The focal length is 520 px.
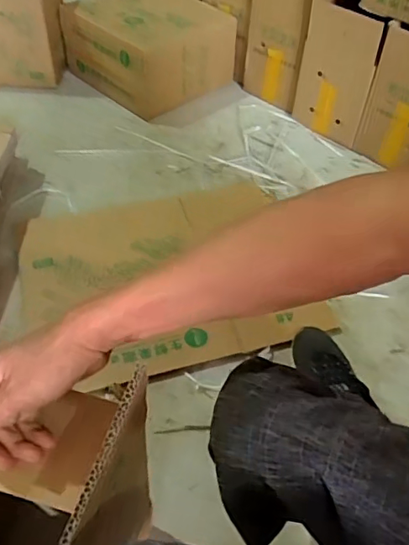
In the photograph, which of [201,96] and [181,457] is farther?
[201,96]

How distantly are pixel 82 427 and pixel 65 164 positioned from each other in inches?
36.59

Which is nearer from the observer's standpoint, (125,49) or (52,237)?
(52,237)

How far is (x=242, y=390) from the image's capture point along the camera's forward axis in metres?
0.438

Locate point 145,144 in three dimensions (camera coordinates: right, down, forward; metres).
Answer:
(-0.152, -0.330, 1.347)

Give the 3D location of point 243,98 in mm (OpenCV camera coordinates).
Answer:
(116, -511, 1515)

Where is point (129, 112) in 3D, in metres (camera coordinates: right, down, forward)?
(-0.212, -0.455, 1.475)

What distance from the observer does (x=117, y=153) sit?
130.2cm

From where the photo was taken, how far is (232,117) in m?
1.427

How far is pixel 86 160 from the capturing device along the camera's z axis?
1.291 metres

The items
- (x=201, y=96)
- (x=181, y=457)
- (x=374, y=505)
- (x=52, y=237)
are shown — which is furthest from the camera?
(x=201, y=96)

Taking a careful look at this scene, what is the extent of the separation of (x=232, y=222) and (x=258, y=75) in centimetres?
58.5

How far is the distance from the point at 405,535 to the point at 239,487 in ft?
0.426

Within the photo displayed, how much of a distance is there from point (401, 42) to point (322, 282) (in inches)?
36.17

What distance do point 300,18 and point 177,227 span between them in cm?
64.5

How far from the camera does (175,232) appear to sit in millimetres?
1146

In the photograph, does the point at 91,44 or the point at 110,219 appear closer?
the point at 110,219

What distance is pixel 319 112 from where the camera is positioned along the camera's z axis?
1.403 metres

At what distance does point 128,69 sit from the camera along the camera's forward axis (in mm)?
1364

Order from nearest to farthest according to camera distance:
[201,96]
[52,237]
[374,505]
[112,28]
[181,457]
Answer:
[374,505]
[181,457]
[52,237]
[112,28]
[201,96]

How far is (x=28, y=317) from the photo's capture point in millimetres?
984

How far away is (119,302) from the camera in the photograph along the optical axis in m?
0.419

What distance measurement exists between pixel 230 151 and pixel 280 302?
3.347ft
